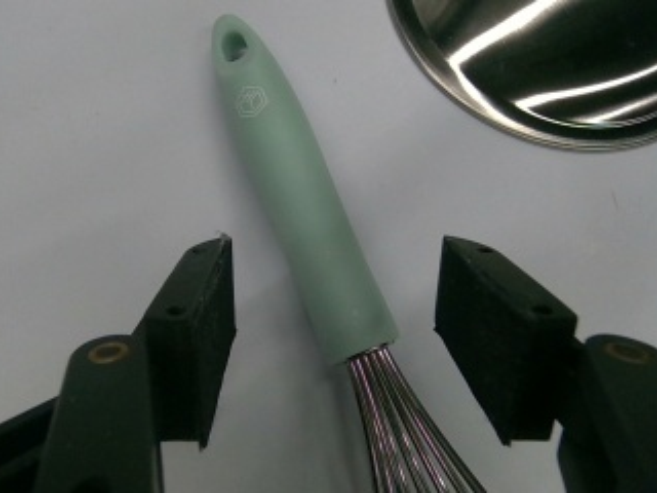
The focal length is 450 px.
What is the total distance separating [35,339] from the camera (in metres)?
0.135

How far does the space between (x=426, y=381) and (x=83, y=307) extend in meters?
0.115

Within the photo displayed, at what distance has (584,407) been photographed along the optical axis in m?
0.069

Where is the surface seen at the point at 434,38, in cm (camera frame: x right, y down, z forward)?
(4.1, -8.1, 17.8)

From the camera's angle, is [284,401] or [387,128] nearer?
[284,401]

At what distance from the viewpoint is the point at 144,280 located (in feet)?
0.472

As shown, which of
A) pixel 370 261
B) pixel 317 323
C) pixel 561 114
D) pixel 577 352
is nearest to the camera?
pixel 577 352

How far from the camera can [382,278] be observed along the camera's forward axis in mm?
155

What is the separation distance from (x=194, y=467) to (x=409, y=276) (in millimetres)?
93

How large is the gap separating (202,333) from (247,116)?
87mm

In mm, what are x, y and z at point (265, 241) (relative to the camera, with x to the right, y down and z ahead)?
(-22, -2, 153)

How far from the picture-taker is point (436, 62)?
0.577 ft

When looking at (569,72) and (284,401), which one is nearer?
(284,401)

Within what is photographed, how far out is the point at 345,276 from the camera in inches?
4.97

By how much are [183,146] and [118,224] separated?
36mm

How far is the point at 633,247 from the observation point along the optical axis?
0.559 ft

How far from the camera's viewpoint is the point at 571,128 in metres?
0.177

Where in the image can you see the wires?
(405, 432)
